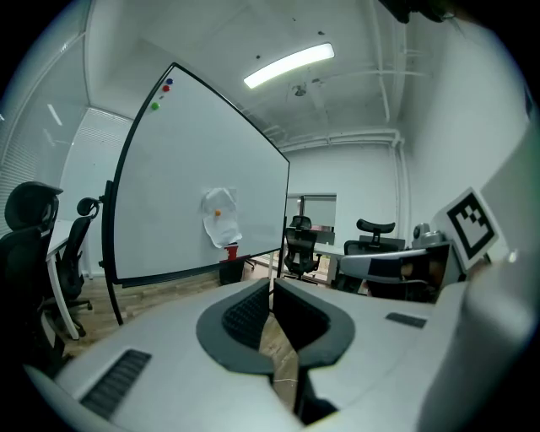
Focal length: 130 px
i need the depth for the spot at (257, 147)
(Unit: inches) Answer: Approximately 32.1 in.
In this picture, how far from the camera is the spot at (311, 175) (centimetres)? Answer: Approximately 274.5 cm.
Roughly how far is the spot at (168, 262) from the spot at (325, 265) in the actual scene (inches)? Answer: Approximately 114.9 in.
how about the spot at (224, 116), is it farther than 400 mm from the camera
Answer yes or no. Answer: Yes.
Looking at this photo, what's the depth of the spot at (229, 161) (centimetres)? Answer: Approximately 62.6 cm.
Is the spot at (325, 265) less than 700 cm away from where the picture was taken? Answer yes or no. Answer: Yes.
